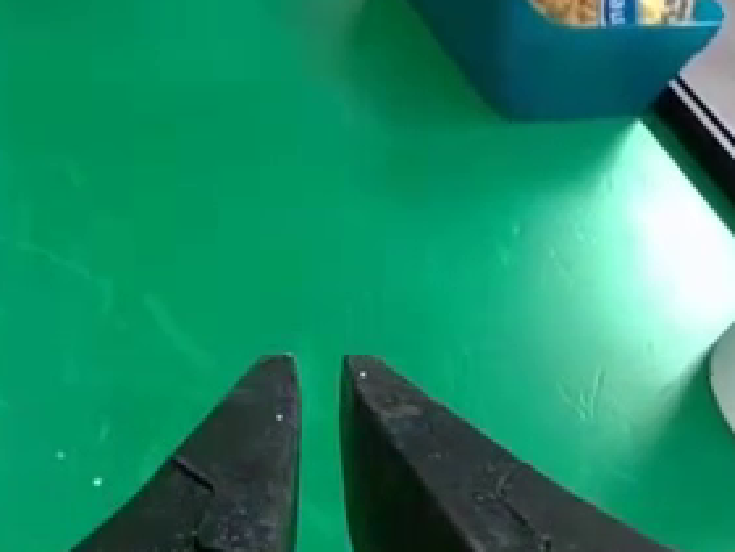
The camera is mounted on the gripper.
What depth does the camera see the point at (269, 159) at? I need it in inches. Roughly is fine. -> 16
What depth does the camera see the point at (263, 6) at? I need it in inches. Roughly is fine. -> 19
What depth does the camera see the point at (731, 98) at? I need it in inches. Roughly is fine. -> 91
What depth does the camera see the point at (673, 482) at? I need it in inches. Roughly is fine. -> 14
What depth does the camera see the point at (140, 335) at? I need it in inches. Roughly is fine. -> 13
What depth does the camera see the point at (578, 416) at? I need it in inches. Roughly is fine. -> 14
